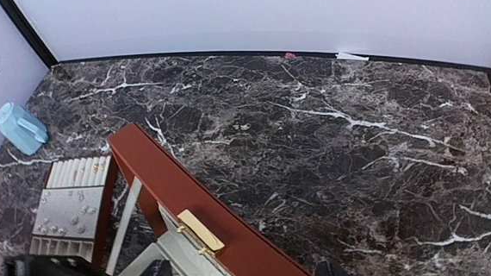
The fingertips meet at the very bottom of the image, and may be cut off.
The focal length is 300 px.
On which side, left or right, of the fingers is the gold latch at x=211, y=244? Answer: left
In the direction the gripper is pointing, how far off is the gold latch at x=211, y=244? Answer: about 0.04 metres
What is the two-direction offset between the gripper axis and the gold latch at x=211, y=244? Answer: left by 0.02 metres, down by 0.03 metres
